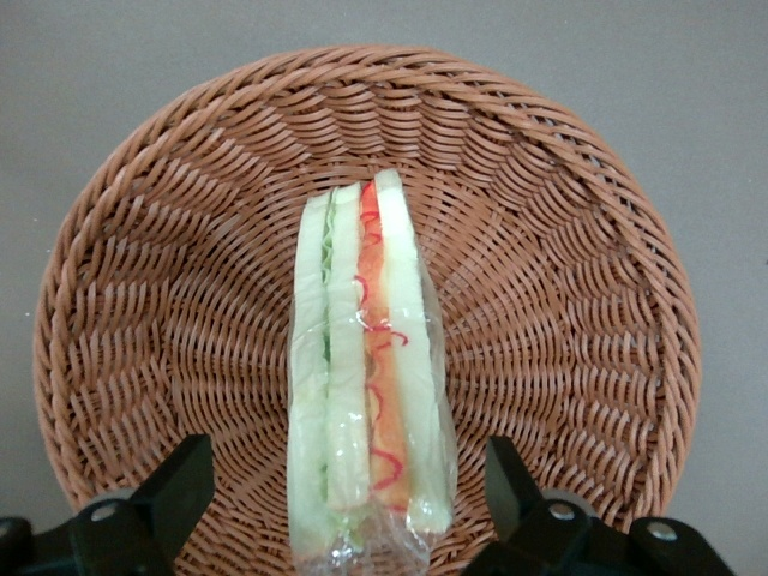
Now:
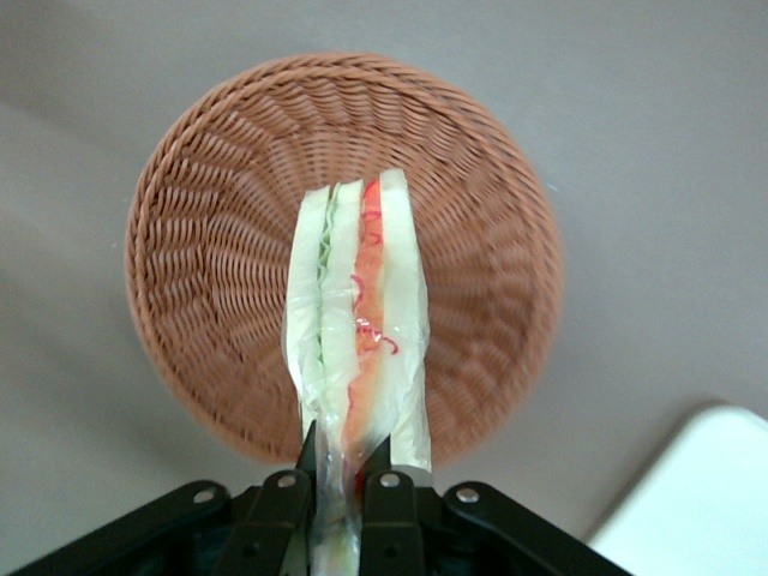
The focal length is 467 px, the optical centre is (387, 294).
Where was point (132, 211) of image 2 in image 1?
[49, 274]
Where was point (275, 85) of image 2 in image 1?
[284, 91]
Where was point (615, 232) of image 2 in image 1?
[732, 309]
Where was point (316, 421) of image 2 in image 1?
moved
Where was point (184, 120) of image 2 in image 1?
[139, 138]
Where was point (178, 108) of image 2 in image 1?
[133, 125]
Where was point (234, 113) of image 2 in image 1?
[218, 130]
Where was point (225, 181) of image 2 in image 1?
[197, 230]
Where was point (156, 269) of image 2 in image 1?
[85, 359]
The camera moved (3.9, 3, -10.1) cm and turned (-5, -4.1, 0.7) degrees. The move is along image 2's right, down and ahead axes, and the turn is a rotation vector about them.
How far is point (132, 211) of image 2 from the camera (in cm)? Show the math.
In image 1: (49, 274)
Lens distortion: small
With the camera's turn undone = (49, 274) rotated by (5, 4.1, -0.7) degrees = (95, 239)
Parallax in x = 95 - 132 = -37 px
Pixels from centre = 95 - 387 = -292 px
Depth = (focal length * move right - pixels from centre * move ahead) / parallax = (467 * 3.9 - (-292) * (-10.1)) / (-37) = (1821.3 - 2949.2) / (-37) = -1127.9 / (-37) = 30.5 cm
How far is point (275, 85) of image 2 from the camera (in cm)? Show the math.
In image 1: (284, 91)
Lens distortion: small
With the camera's turn undone = (284, 91) rotated by (5, 4.1, -0.7) degrees = (312, 45)
Parallax in y = 45 - 85 = -40 px
Pixels from centre = 45 - 294 = -249 px
Depth = (focal length * move down - pixels from centre * move ahead) / parallax = (467 * 3 - (-249) * (-10.1)) / (-40) = (1401 - 2514.9) / (-40) = -1113.9 / (-40) = 27.8 cm
